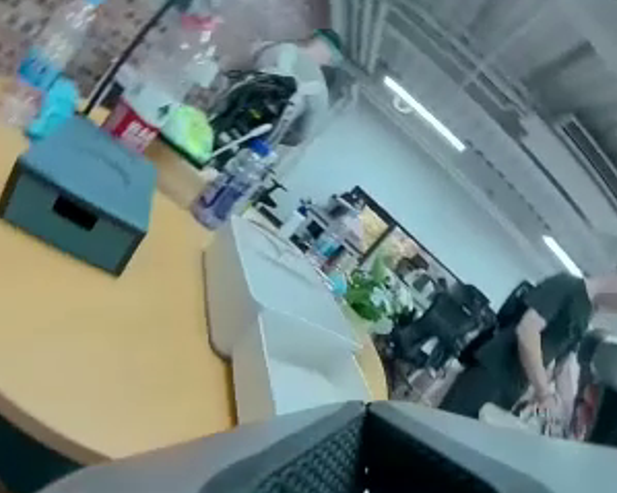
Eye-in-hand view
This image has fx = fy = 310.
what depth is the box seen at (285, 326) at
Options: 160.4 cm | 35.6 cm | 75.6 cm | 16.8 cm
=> 35.6 cm
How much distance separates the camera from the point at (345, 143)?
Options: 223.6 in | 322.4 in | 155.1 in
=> 155.1 in
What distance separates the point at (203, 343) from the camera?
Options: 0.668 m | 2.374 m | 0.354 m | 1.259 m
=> 0.354 m
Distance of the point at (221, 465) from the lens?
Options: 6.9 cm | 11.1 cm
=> 6.9 cm
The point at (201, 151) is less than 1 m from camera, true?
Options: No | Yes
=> Yes
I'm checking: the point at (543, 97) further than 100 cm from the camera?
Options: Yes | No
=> Yes
